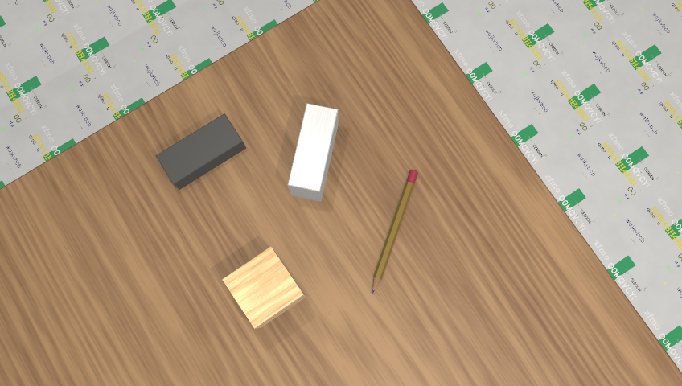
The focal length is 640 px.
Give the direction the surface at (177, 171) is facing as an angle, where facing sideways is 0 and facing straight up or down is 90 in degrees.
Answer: ~90°
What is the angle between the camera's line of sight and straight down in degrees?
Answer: ~11°
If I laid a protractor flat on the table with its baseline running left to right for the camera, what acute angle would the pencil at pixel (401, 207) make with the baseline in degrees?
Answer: ~70°
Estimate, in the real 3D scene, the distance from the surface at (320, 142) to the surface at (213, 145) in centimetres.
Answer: ~12 centimeters
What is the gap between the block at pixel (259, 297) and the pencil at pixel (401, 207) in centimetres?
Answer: ~7 centimeters
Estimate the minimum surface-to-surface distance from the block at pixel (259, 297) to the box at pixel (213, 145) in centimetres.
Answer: ~11 centimeters
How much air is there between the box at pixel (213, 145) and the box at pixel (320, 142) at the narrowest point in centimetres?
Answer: ~6 centimeters
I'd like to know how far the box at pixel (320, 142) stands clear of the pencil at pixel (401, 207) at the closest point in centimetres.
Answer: ~8 centimeters
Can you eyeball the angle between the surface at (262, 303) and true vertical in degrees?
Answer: ~90°
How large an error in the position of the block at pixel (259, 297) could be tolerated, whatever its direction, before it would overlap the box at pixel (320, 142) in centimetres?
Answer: ~6 centimeters
